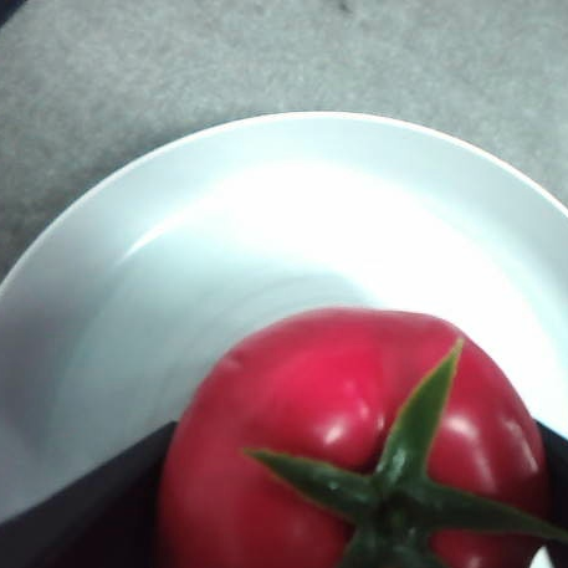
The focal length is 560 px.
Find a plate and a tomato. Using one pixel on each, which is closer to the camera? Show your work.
Plate: at (256, 220), depth ≈ 16.3 cm
Tomato: at (316, 385), depth ≈ 10.1 cm
Compare the depths: 10.1 < 16.3
Answer: tomato
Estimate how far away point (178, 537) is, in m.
0.099
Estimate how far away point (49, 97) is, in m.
0.165
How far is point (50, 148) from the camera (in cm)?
16.2
